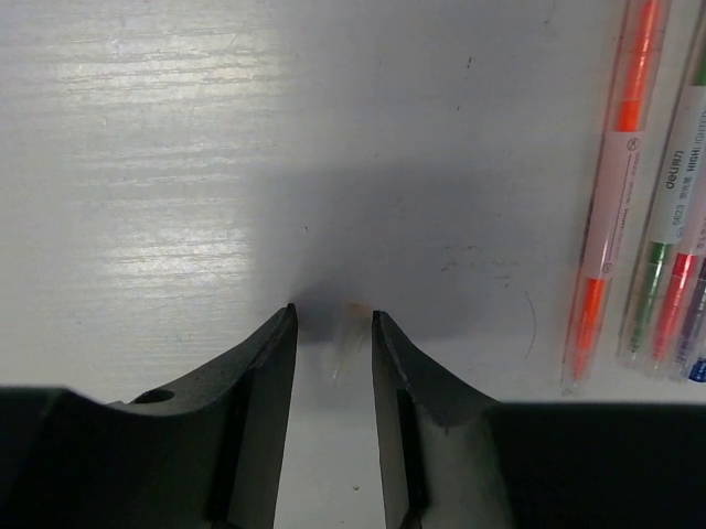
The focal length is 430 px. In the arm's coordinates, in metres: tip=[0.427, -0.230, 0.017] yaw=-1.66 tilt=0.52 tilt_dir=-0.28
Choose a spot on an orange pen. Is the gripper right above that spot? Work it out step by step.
Orange pen: pixel (643, 39)
Where the gripper would land: (333, 312)
Gap right in the picture ≈ 0.087 m
Gap up in the picture ≈ 0.088 m
Picture right, in the arm's axes = (cos(yaw), sin(yaw)) = (cos(-1.66), sin(-1.66)) = (-0.089, -0.996)
Picture up, in the arm's axes = (-sin(yaw), cos(yaw)) = (0.996, -0.089)
Move = gap right · picture right + gap up · picture up = 0.087 · (-0.089, -0.996) + 0.088 · (0.996, -0.089) = (0.080, -0.094) m
Target = tip + move = (0.427, -0.230) + (0.080, -0.094) = (0.507, -0.324) m
Distance to move = √(0.080² + (-0.094)²) = 0.123 m
Lined up (within 0.02 m)? 0.123 ≥ 0.02, so no
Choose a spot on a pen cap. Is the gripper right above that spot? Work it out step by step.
Pen cap: pixel (653, 19)
Where the gripper would land: (333, 312)
Gap right in the picture ≈ 0.089 m
Gap up in the picture ≈ 0.092 m
Picture right, in the arm's axes = (cos(yaw), sin(yaw)) = (cos(-1.66), sin(-1.66)) = (-0.089, -0.996)
Picture up, in the arm's axes = (-sin(yaw), cos(yaw)) = (0.996, -0.089)
Move = gap right · picture right + gap up · picture up = 0.089 · (-0.089, -0.996) + 0.092 · (0.996, -0.089) = (0.084, -0.097) m
Target = tip + move = (0.427, -0.230) + (0.084, -0.097) = (0.511, -0.327) m
Distance to move = √(0.084² + (-0.097)²) = 0.128 m
Lined up (within 0.02 m)? 0.128 ≥ 0.02, so no
